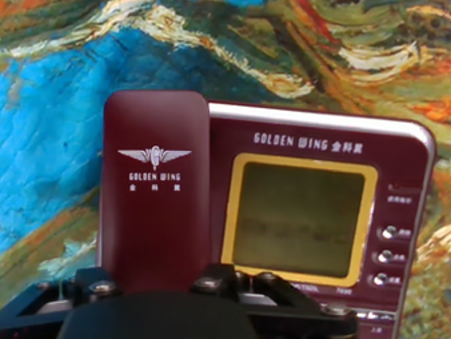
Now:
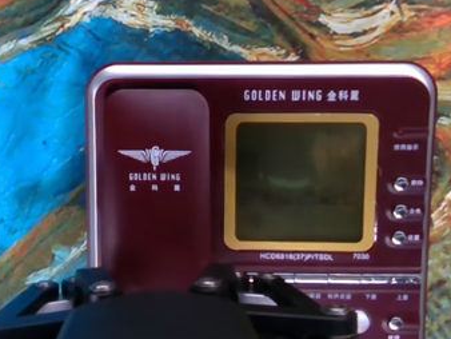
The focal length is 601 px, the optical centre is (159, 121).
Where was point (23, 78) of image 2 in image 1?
[51, 78]
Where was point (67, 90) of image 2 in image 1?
[90, 96]
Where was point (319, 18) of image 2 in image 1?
[339, 51]
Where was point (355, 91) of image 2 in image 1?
[359, 144]
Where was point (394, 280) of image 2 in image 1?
[371, 315]
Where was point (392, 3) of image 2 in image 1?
[412, 45]
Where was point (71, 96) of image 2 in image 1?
[94, 103]
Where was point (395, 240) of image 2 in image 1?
[377, 280]
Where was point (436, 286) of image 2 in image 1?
[411, 314]
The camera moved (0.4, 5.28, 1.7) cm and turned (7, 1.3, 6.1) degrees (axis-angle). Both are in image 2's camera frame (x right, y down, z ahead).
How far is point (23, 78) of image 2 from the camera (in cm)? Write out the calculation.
Same point in image 1: (51, 78)
Lens distortion: small
Corrected for the turn = (51, 78) rotated by (-7, -1.3, -6.1) degrees = (37, 164)
Parallax in y = 164 - 78 = 86 px
Pixels from centre = 164 - 121 = 43 px
Depth = (focal length * move down - pixels from centre * move ahead) / parallax = (601 * 5.28 - 43 * 1.7) / 86 = (3173.28 - 73.1) / 86 = 3100.18 / 86 = 36.0 cm
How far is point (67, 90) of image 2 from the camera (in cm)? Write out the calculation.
Same point in image 1: (90, 96)
Lens distortion: small
Corrected for the turn = (90, 96) rotated by (-7, -1.3, -6.1) degrees = (78, 178)
Parallax in y = 178 - 90 = 88 px
Pixels from centre = 178 - 121 = 57 px
Depth = (focal length * move down - pixels from centre * move ahead) / parallax = (601 * 5.28 - 57 * 1.7) / 88 = (3173.28 - 96.9) / 88 = 3076.38 / 88 = 35.0 cm
